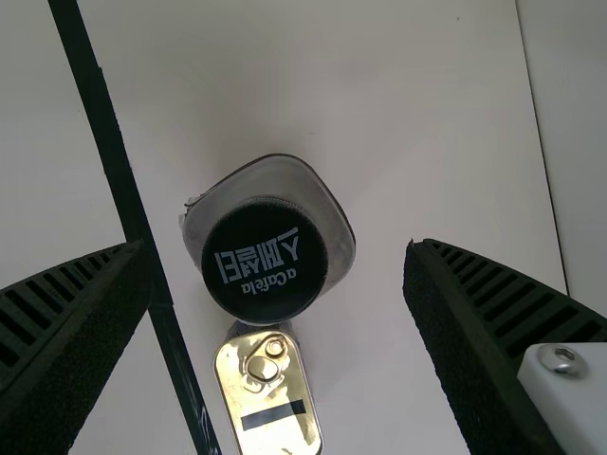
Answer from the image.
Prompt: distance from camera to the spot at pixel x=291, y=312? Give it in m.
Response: roughly 0.117 metres

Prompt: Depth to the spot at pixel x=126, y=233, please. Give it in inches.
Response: roughly 10.8 inches

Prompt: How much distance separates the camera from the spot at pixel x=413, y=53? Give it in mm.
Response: roughly 270 millimetres

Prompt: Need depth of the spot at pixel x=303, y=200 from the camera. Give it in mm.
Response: roughly 124 millimetres

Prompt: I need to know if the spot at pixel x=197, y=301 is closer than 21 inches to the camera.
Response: yes

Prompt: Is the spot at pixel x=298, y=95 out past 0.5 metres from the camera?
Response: no

